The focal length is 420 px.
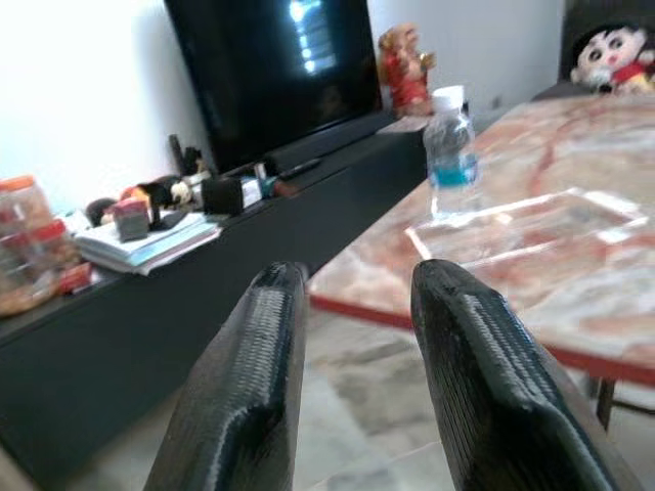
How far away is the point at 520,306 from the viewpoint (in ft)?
1.00

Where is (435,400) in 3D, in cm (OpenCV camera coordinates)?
(2.3, 3.3, 8.8)

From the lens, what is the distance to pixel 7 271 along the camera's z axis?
2.733 feet

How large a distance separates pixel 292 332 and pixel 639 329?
0.28m

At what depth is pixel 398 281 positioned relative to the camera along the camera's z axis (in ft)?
1.22

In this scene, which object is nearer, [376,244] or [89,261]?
[376,244]

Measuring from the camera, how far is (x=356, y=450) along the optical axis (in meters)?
1.03

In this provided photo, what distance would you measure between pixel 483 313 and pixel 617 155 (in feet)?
1.97

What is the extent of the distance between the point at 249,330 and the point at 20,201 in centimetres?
108.3

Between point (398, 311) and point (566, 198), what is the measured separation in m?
0.25

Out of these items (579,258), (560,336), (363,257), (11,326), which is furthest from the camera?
(11,326)

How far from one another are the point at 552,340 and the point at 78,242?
108.4 cm

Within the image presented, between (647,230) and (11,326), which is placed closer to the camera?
(647,230)

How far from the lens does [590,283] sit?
12.17 inches

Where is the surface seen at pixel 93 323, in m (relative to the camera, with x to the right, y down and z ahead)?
(-0.493, 0.161, 0.863)

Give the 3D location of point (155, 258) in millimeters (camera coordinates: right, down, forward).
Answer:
(-383, 24, 909)

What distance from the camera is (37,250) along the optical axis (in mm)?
876

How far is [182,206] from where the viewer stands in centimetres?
129.5

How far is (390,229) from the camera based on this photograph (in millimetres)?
474

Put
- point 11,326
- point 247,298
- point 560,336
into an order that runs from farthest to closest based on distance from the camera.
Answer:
point 11,326, point 560,336, point 247,298

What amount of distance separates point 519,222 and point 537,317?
158 mm

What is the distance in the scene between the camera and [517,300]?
31.1cm

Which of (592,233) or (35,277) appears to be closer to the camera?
(592,233)
